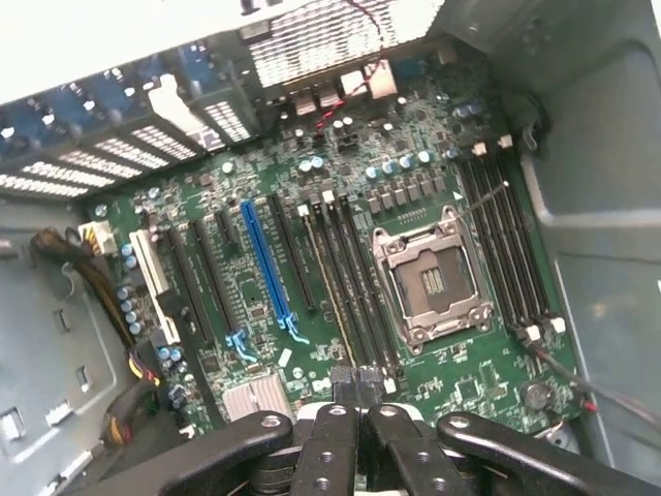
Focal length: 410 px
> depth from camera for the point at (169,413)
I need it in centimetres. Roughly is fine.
about 29 cm
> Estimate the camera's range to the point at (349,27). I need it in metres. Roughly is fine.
about 0.22 m
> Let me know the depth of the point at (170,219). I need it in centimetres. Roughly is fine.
about 31 cm
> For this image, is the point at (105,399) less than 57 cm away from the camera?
yes
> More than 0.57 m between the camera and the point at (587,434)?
no
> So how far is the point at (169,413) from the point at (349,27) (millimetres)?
about 280 mm
